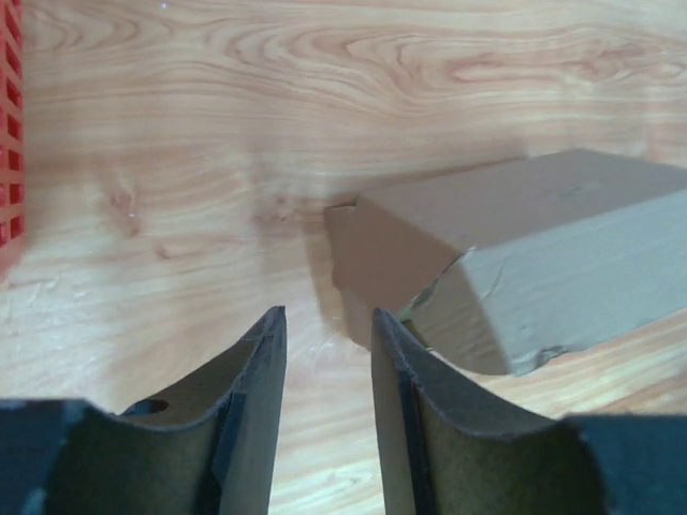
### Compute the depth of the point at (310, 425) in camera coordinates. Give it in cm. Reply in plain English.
About 30.8 cm.

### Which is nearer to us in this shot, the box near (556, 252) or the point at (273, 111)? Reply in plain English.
The box near (556, 252), it seems.

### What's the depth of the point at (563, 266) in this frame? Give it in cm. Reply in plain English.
19.0 cm from the camera.

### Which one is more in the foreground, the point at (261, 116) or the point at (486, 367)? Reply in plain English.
The point at (486, 367), by the look of it.

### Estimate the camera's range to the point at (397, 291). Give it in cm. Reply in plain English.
Maybe 21.3 cm.

